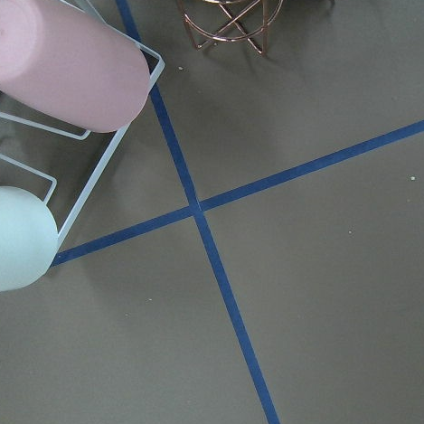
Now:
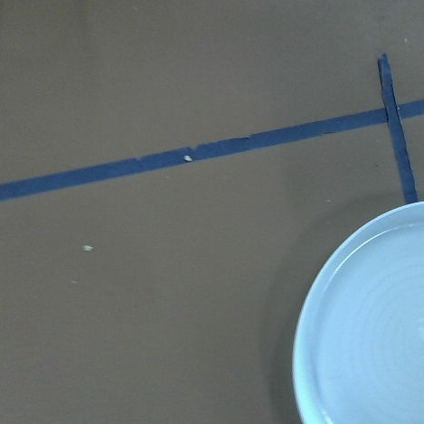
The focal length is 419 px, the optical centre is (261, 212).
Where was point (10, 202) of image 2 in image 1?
[362, 155]
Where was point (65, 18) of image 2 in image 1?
[376, 36]
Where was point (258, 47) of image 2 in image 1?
out of view
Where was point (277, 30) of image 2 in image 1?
out of view
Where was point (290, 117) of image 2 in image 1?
out of view
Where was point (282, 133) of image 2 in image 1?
out of view
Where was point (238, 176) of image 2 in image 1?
out of view
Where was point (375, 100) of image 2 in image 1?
out of view
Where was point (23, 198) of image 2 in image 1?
[369, 152]
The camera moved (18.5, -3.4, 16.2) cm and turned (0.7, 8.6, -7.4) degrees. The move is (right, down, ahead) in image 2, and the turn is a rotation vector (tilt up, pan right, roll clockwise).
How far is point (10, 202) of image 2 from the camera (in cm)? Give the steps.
Match in image 1: (362, 155)
Lens distortion: small
Corrected for the turn = (362, 155) rotated by (-0.7, -8.6, 7.4) degrees = (303, 171)
Parallax in x = 303 - 10 = 293 px
Pixels from centre = 303 - 261 = 42 px
Depth = (focal length * move right - pixels from centre * move ahead) / parallax = (419 * 18.5 - 42 * 16.2) / 293 = (7751.5 - 680.4) / 293 = 7071.1 / 293 = 24.1 cm
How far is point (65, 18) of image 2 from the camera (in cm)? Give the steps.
Match in image 1: (376, 36)
Lens distortion: small
Corrected for the turn = (376, 36) rotated by (-0.7, -8.6, 7.4) degrees = (331, 59)
Parallax in x = 331 - 65 = 266 px
Pixels from centre = 331 - 261 = 70 px
Depth = (focal length * move right - pixels from centre * move ahead) / parallax = (419 * 18.5 - 70 * 16.2) / 266 = (7751.5 - 1134) / 266 = 6617.5 / 266 = 24.9 cm
